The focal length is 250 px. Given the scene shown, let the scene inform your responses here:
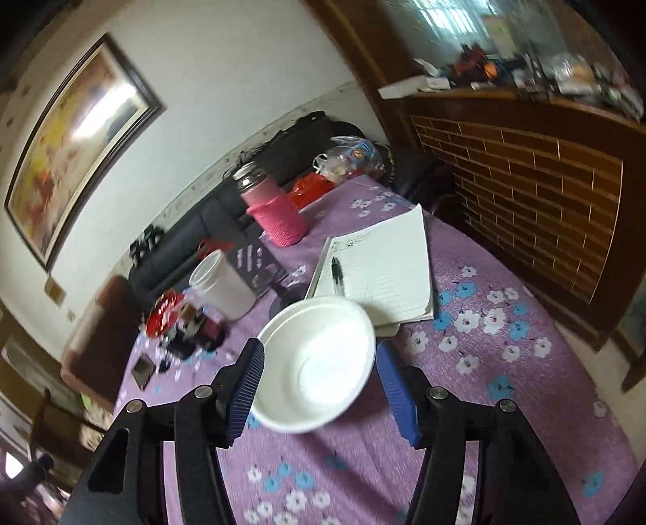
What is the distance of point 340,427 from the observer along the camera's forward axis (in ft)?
0.713

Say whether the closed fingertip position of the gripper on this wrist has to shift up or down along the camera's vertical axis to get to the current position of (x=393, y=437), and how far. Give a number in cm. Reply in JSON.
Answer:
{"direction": "down", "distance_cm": 10.7}

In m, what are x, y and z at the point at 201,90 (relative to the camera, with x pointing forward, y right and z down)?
(1.100, -0.740, -1.195)

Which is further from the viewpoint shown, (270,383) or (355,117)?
(355,117)

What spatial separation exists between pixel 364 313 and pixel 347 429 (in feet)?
0.392

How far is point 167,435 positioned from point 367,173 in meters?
1.142

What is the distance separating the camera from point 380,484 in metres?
0.156

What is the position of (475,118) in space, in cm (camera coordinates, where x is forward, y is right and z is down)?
(54.5, 49.8, -51.1)

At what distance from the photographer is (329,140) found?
1.260 meters

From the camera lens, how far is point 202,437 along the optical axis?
2.23 inches

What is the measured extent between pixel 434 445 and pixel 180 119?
5.906 feet

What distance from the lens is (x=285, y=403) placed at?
243 millimetres

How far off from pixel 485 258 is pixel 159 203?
72.10 inches

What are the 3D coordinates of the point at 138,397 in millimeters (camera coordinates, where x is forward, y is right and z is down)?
(446, -452, 299)

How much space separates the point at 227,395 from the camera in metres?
0.074

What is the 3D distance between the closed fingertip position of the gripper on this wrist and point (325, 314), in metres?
0.152

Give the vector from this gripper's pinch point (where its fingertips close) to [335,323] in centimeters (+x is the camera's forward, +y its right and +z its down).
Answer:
(14.9, 1.8, 1.4)

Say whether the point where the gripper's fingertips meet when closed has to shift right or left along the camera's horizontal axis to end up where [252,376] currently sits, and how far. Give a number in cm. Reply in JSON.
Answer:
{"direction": "left", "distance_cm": 2.9}

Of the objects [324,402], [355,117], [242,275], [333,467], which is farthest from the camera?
[355,117]

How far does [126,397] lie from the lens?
0.466 m

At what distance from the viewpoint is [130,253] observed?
1.417 m

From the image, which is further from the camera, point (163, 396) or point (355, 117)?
point (355, 117)

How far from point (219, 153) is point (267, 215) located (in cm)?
126.6

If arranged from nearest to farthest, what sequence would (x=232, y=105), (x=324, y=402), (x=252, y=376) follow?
1. (x=252, y=376)
2. (x=324, y=402)
3. (x=232, y=105)

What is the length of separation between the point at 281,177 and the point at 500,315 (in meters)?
1.342

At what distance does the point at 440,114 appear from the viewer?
708 mm
